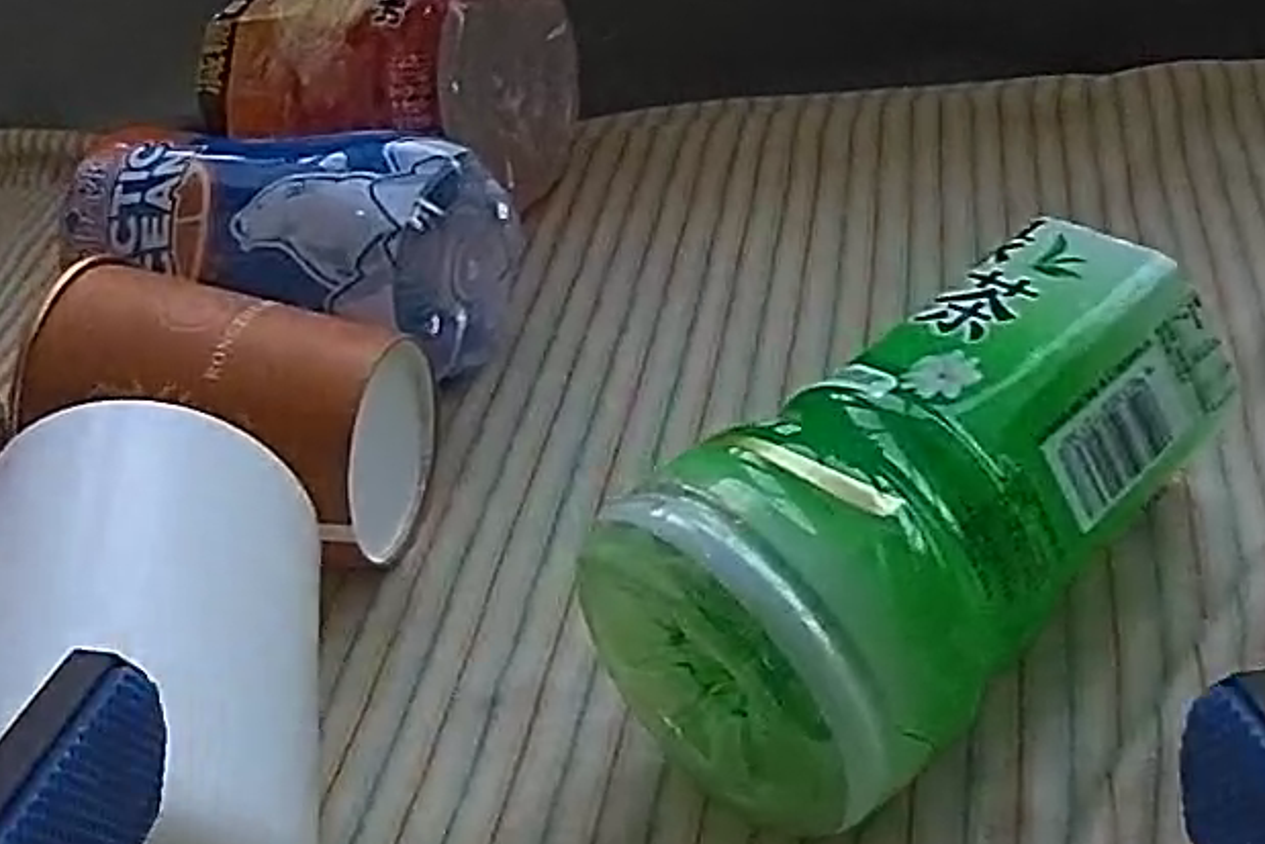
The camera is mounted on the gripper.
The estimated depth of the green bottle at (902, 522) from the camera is 17.8 cm.
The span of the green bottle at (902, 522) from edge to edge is 5.4 cm.
